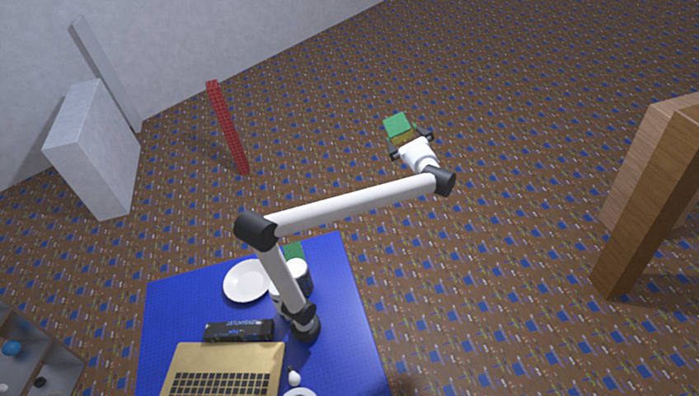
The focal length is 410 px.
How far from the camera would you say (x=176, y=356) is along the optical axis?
1160 mm

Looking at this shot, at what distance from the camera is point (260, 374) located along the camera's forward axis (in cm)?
109.7

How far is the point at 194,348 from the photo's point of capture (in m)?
1.171

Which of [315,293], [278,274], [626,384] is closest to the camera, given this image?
[278,274]

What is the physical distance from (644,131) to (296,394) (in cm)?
188.4

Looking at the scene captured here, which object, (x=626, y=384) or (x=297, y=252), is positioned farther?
(x=626, y=384)

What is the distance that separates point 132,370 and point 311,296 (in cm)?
133.5

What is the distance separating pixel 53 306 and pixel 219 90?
1.564m

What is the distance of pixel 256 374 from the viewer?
1.099 metres

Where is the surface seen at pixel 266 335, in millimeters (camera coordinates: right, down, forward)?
(-231, 383, 1157)

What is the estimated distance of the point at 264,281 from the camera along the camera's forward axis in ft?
4.308

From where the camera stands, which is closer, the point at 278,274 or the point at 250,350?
the point at 278,274

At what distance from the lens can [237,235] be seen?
839mm

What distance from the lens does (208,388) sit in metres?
1.086

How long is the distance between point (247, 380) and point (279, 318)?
0.191 m

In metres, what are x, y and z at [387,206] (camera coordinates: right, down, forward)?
(0.241, 0.054, 2.603)

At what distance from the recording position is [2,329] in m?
1.821
